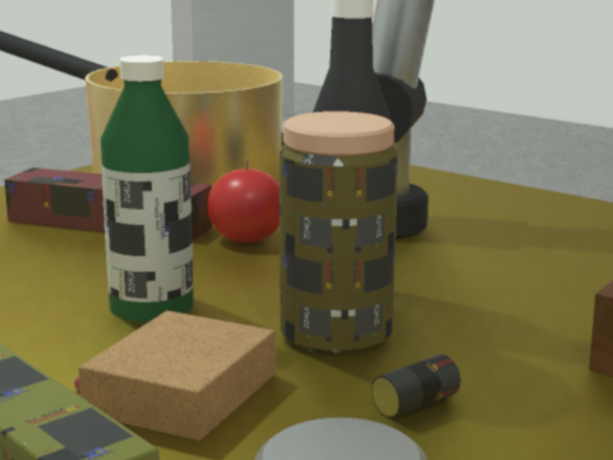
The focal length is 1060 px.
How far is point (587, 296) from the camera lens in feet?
2.690

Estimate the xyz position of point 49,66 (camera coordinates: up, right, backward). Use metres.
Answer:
(0.179, -0.280, -1.173)

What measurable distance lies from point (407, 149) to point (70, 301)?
1.082 ft

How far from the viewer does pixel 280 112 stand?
3.588 ft

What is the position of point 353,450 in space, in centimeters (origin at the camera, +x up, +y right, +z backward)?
(-10.8, 2.3, -52.6)

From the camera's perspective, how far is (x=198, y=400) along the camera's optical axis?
23.54 inches

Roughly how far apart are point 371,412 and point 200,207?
0.370 metres

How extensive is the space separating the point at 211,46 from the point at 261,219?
1805 millimetres

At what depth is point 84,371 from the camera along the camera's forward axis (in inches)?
24.69

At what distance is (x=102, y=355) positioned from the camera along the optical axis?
0.643 meters

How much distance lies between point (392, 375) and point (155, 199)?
22.4 centimetres

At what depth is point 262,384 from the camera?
0.673 metres

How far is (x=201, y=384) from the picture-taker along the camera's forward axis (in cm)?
60.5

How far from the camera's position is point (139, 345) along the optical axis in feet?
2.152

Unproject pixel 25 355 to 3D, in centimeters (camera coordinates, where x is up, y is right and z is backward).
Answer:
(-8.3, -18.7, -71.9)

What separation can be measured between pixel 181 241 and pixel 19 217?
288mm

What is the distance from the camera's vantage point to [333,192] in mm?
677
